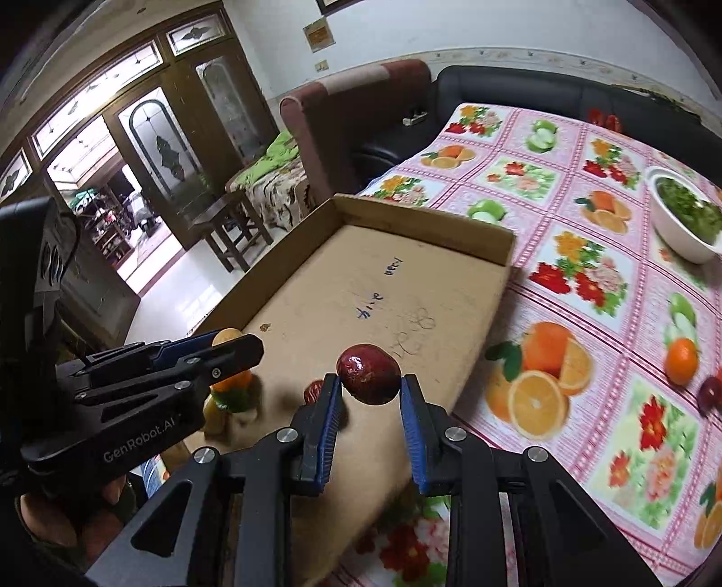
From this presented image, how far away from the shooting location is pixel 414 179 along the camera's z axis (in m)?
0.351

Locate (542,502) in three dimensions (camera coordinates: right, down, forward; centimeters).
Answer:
(4.3, 4.7, 4.6)

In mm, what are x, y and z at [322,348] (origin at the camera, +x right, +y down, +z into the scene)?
(-36, 29, 215)

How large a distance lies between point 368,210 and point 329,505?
0.264 m

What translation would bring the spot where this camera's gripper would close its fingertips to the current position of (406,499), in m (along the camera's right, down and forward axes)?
(0.021, 0.075, 0.008)

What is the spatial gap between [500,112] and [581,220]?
0.272 m

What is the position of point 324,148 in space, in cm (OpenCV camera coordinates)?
(-20.4, -75.0, 111.9)

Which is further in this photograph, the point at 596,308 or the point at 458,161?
the point at 458,161

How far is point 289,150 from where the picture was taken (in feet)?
6.217

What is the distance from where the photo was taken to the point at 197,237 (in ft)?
8.232

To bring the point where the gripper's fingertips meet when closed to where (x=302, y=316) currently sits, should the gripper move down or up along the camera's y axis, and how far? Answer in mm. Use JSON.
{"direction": "up", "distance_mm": 32}

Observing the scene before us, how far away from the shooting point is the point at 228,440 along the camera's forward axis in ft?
0.593

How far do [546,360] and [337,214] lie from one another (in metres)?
0.259

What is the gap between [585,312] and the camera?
0.174 m

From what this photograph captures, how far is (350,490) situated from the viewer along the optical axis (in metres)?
0.144

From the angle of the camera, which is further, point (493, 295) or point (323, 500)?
point (493, 295)

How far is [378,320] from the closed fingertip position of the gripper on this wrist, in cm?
9.4

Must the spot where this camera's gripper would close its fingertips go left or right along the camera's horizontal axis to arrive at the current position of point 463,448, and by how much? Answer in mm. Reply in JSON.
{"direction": "right", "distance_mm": 26}

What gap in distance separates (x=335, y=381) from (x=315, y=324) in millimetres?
123

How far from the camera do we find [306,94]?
0.907 metres

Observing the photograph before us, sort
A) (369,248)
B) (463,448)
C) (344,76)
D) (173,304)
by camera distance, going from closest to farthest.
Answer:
(463,448), (369,248), (344,76), (173,304)

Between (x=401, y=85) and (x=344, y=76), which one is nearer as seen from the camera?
(x=344, y=76)

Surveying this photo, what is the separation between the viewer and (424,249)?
0.255 meters

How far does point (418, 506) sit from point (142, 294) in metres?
3.259

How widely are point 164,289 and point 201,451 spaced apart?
2808mm

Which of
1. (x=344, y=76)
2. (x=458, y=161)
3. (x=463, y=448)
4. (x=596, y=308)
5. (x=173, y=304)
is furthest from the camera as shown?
(x=173, y=304)

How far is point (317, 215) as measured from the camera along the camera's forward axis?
28.8 centimetres
